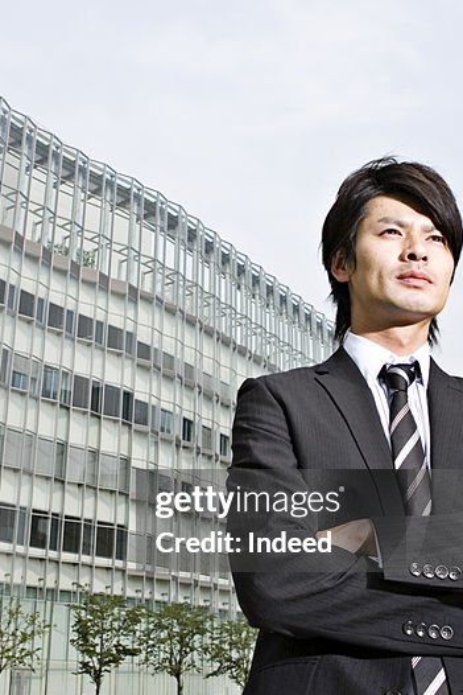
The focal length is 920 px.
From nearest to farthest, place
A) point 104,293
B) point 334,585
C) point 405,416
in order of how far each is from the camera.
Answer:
1. point 334,585
2. point 405,416
3. point 104,293

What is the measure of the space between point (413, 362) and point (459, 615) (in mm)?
618

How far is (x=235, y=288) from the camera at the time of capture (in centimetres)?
5408

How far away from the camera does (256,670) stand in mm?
1910

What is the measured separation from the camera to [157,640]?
4184 cm

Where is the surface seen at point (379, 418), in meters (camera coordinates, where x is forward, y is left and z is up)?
(2.08, -0.33, -0.16)

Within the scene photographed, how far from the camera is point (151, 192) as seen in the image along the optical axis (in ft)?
165

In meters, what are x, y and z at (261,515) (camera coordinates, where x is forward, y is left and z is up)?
(1.92, -0.06, -0.34)

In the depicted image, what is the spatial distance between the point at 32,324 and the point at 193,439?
11700mm

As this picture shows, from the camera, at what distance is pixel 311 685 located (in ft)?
5.87

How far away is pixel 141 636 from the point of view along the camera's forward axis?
138 feet

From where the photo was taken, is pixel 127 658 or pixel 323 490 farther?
pixel 127 658

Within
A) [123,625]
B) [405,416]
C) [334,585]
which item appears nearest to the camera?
[334,585]

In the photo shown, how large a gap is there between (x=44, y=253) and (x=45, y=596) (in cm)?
1593

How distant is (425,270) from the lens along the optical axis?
220cm

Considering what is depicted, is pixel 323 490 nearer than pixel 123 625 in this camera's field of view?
Yes

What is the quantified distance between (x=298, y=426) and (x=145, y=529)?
0.99m

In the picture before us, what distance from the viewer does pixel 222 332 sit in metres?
52.7

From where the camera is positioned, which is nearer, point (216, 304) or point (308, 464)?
point (308, 464)

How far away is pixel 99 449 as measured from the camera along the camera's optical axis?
148 ft

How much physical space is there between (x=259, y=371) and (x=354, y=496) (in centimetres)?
5051

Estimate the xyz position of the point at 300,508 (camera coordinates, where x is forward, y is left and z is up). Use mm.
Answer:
(1946, -143, -332)

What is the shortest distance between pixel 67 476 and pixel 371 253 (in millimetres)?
42538
